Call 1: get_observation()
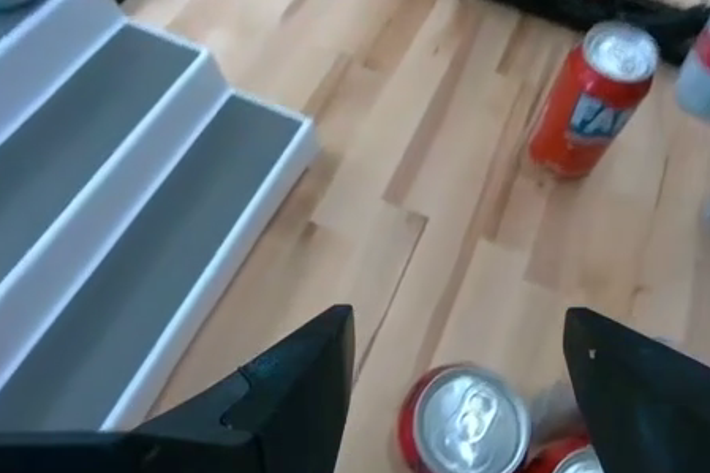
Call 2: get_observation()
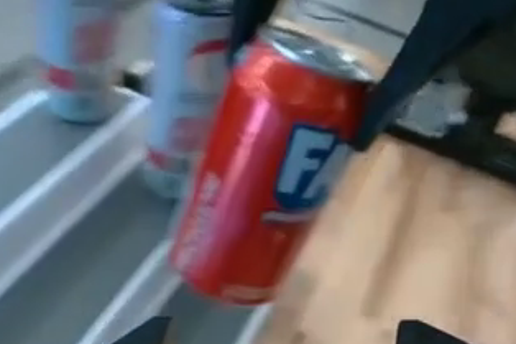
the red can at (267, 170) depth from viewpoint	22 centimetres
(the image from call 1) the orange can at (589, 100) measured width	6 centimetres
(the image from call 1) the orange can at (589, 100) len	13 centimetres
